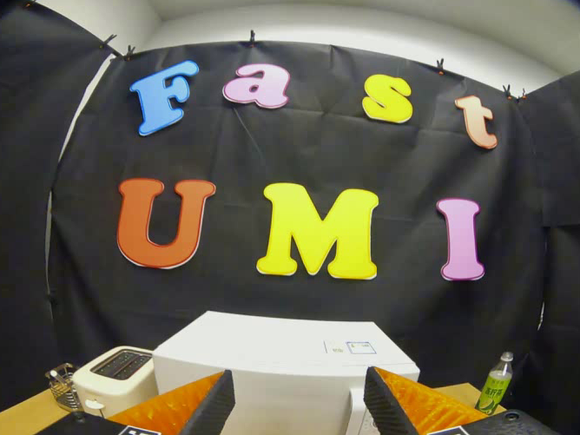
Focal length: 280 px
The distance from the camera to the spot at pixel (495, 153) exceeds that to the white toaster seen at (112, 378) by 0.487 metres.
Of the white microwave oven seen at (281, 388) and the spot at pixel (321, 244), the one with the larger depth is the spot at pixel (321, 244).
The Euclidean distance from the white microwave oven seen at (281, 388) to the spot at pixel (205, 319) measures 0.278 metres.
